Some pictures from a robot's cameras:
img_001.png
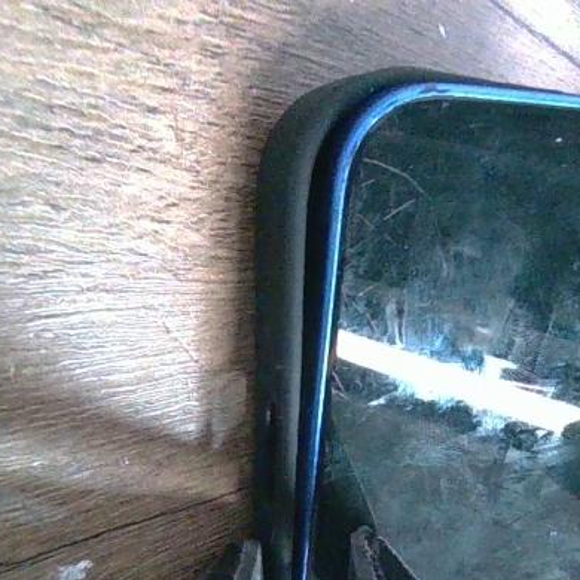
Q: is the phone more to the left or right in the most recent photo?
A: Right.
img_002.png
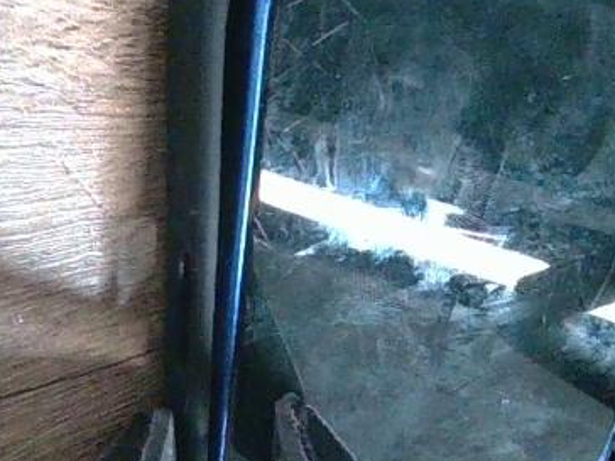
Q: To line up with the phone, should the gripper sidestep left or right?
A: Right.
